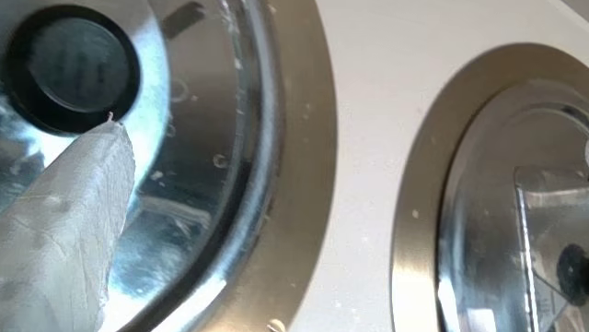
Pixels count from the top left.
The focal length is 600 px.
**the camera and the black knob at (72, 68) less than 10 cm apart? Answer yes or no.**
No.

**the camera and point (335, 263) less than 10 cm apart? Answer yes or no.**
No.

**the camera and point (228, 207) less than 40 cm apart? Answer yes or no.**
Yes.

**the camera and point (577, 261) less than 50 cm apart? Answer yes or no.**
Yes.

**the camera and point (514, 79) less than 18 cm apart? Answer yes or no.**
No.

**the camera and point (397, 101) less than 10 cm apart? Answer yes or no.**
No.

